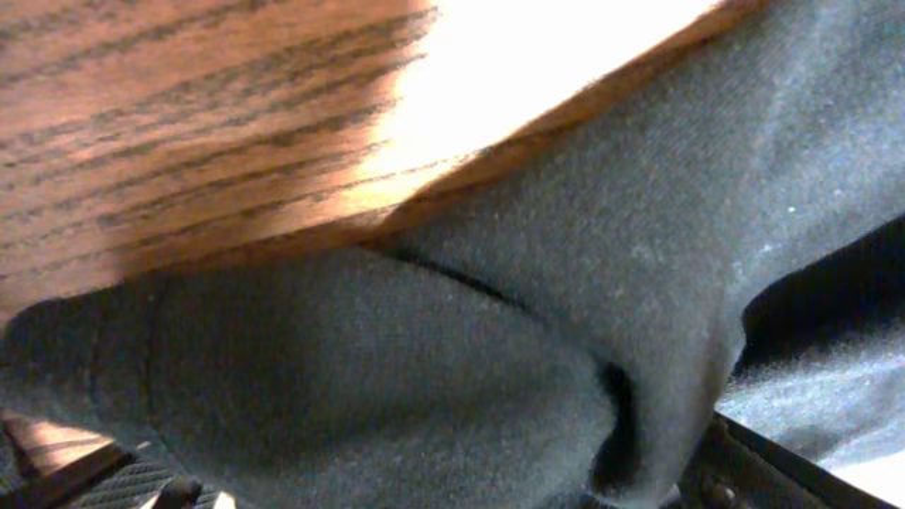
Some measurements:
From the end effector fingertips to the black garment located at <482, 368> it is 0.028 meters.
